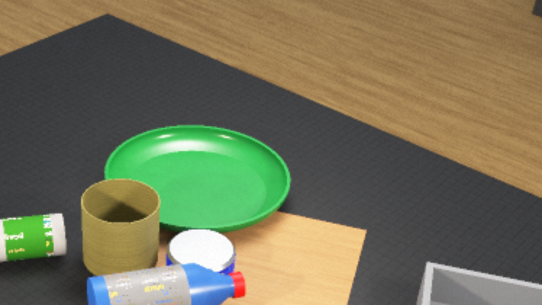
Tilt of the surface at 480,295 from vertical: 0 deg
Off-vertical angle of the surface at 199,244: 90 deg
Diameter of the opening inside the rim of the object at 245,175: 24.6 centimetres
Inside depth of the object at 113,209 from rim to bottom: 8.1 centimetres
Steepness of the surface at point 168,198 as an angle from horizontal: 0 deg
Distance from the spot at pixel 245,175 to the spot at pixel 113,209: 23.5 centimetres
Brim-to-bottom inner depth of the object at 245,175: 2.5 centimetres
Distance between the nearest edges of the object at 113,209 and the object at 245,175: 1.0 centimetres
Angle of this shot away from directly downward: 59 deg
